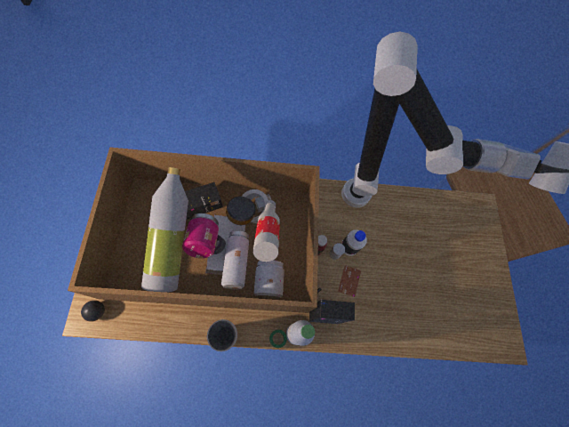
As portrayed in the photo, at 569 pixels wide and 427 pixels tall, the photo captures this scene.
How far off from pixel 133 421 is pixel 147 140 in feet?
4.62

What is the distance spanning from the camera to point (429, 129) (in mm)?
677

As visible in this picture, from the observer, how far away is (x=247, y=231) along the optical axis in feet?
3.43

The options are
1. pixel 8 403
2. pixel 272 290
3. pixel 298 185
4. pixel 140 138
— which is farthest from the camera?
pixel 140 138

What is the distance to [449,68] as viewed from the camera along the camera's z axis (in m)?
2.30

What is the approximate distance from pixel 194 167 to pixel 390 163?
4.432 ft

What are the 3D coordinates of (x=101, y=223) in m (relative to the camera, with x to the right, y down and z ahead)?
(-0.498, 0.028, 0.896)

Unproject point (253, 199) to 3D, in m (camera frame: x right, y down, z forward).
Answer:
(-0.102, -0.046, 1.087)

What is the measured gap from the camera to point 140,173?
3.434 ft

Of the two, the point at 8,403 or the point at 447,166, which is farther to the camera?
the point at 8,403

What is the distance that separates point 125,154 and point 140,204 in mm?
179

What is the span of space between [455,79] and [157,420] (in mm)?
2638

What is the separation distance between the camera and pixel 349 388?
59.56 inches

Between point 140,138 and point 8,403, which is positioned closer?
point 8,403

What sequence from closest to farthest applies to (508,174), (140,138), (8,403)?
1. (508,174)
2. (8,403)
3. (140,138)

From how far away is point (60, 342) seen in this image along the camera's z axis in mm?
1485

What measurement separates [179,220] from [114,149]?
12.17 inches

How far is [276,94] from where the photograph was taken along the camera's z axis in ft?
6.86

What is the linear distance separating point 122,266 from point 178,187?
34.1cm

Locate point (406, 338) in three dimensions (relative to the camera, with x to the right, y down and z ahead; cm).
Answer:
(36.1, 36.8, 96.9)

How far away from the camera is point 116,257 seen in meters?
0.98

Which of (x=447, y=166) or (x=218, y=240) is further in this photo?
(x=218, y=240)

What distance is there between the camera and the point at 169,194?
810 mm
